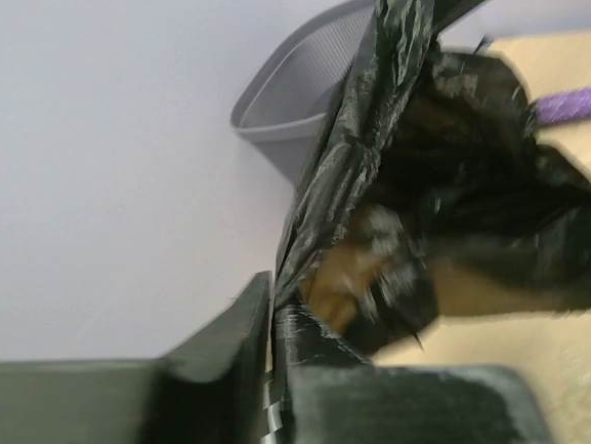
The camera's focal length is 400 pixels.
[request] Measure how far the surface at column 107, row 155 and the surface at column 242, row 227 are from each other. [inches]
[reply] Close to 8.8 in.
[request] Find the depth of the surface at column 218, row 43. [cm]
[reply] Roughly 54.7 cm.
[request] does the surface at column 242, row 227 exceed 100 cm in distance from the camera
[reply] No
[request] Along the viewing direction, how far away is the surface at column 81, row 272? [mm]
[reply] 522 mm.
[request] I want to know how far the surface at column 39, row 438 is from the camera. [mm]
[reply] 30 mm, roughly.
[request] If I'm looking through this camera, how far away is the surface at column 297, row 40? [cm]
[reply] I'd estimate 59.7 cm.
